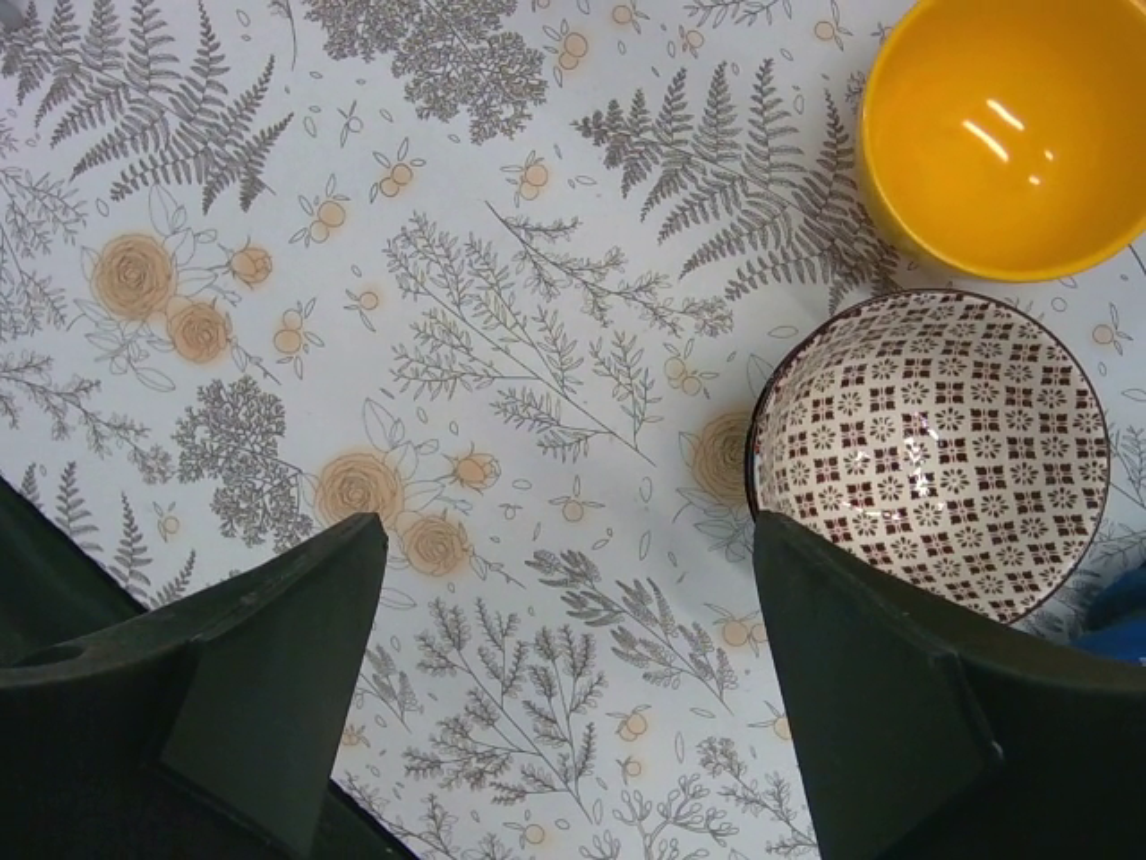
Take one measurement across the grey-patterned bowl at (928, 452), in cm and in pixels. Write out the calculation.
True span ~ 11.5 cm
Opposite edges: (783, 362), (1102, 512)
Span in the image = sqrt((1102 - 783)**2 + (512 - 362)**2) = 353 px
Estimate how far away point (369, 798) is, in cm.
32.1
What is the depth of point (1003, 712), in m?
0.06
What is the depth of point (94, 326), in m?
0.33
